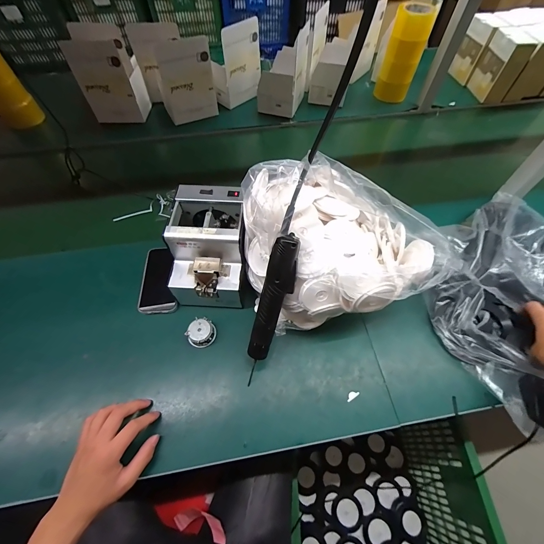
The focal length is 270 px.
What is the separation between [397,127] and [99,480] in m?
1.21

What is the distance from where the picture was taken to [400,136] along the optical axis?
0.99 meters

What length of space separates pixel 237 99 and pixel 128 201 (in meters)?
0.51

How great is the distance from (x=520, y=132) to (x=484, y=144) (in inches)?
4.30

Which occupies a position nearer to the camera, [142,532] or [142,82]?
[142,532]

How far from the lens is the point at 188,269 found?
0.48 meters

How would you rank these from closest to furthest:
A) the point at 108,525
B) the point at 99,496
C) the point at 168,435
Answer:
1. the point at 99,496
2. the point at 168,435
3. the point at 108,525

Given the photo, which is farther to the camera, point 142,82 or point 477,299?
point 142,82

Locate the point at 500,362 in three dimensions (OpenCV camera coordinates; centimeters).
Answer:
(39.0, 15.5, 46.4)

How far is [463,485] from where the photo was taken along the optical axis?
27.96 inches

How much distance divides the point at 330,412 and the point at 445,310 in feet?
0.90

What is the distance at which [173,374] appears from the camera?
481 millimetres

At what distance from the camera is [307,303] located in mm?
423

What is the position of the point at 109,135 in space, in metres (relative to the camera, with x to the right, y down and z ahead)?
(-0.522, -0.438, 0.883)

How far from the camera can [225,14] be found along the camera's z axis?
6.054ft

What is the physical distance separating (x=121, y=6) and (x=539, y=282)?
2.71m

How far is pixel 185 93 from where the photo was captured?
0.80m

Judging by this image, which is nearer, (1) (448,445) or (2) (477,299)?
(2) (477,299)

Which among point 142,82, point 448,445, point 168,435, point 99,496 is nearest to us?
point 99,496

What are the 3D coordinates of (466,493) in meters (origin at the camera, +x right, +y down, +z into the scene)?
(0.500, 0.571, 0.696)

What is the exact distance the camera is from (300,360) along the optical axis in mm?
482

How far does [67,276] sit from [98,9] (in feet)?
7.31

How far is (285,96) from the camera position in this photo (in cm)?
83.0
